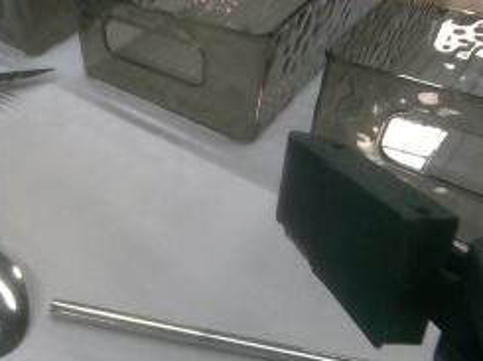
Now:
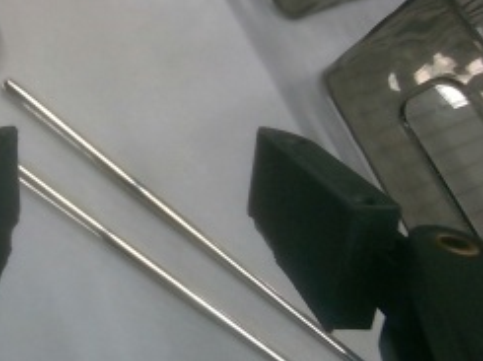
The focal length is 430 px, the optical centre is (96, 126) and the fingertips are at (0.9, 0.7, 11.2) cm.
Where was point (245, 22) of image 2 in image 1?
[218, 161]
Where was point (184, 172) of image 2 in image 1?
[257, 303]
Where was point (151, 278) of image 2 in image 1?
out of view
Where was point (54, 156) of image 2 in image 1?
[125, 350]
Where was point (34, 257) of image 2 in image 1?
out of view
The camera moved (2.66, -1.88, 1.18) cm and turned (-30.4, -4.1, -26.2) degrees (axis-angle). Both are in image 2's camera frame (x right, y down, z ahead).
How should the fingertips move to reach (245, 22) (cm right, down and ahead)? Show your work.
In image 1: (218, 161)
Lens distortion: small
With the camera's turn undone = (218, 161) rotated by (30.4, 4.1, 26.2) degrees = (285, -8)
Shift in x = 285 - 245 = 40 px
Pixels from centre = 285 - 96 = 189 px
Depth = (focal length · move right - pixels from centre · move ahead) / shift = (430 · 2.66 - 189 · 1.18) / 40 = (1143.8 - 223.02) / 40 = 920.78 / 40 = 23.0 cm
Right of the camera = (x - centre x) · depth / focal length = (245 - 96) · 23.0 / 430 = 8.0 cm
Down from the camera = (y - centre y) · depth / focal length = (22 - 126) · 23.0 / 430 = -5.6 cm
From the fingertips = (right, down, depth) - fingertips = (8.0, -5.6, 23.0) - (0.9, 0.7, 11.2) = (7.1, -6.3, 11.8) cm
Between the fingers? no
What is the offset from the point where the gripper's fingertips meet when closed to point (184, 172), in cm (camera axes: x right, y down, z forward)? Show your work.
In image 1: (257, 303)
Lens distortion: small
With the camera's turn undone = (257, 303) rotated by (30.4, 4.1, 26.2) degrees = (235, 129)
Shift in x = 235 - 184 = 51 px
Pixels from centre = 235 - 96 = 139 px
Depth = (focal length · move right - pixels from centre · move ahead) / shift = (430 · 2.66 - 139 · 1.18) / 51 = (1143.8 - 164.02) / 51 = 979.78 / 51 = 19.2 cm
Right of the camera = (x - centre x) · depth / focal length = (184 - 96) · 19.2 / 430 = 3.9 cm
Down from the camera = (y - centre y) · depth / focal length = (172 - 126) · 19.2 / 430 = 2.1 cm
From the fingertips = (right, down, depth) - fingertips = (3.9, 2.1, 19.2) - (0.9, 0.7, 11.2) = (3.0, 1.4, 8.0) cm
Between the fingers? no
